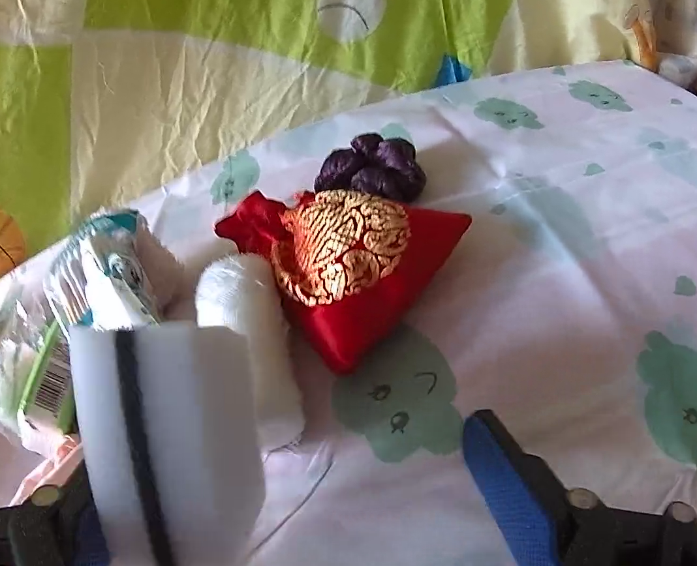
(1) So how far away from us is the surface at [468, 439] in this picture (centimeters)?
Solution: Approximately 11.2 centimeters.
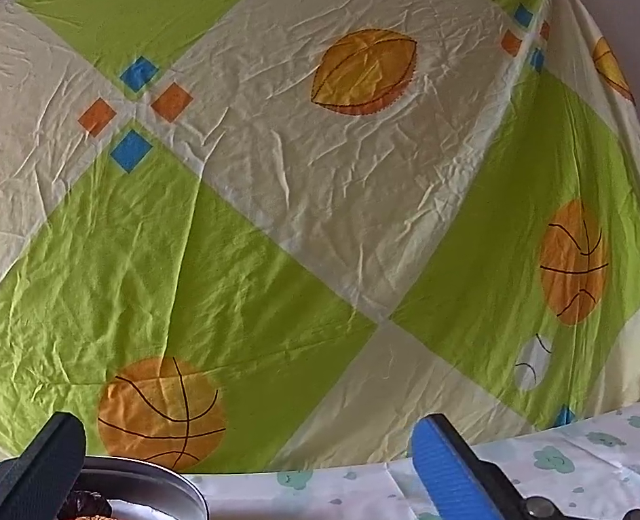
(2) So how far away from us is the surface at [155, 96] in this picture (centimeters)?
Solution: Approximately 42.6 centimeters.
